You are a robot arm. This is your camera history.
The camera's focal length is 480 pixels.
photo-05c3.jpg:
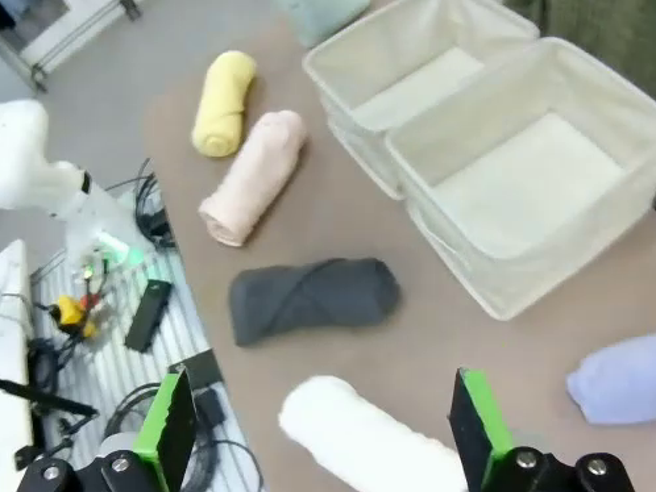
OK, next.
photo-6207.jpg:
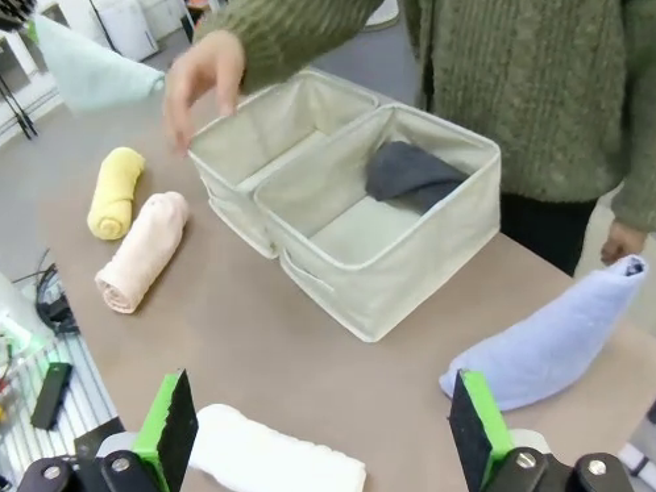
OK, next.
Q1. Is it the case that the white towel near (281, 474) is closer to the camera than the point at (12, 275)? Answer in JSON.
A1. {"result": true}

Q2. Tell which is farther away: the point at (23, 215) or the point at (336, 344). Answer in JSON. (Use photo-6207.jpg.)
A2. {"result": "point at (23, 215)"}

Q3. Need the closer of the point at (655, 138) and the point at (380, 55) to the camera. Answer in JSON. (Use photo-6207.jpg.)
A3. {"result": "point at (655, 138)"}

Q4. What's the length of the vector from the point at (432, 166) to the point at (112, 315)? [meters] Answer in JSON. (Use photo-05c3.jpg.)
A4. {"result_m": 0.729}

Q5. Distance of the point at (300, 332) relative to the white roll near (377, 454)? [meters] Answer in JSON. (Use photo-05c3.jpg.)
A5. {"result_m": 0.215}

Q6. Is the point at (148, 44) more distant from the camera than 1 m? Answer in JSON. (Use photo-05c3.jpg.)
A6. {"result": true}

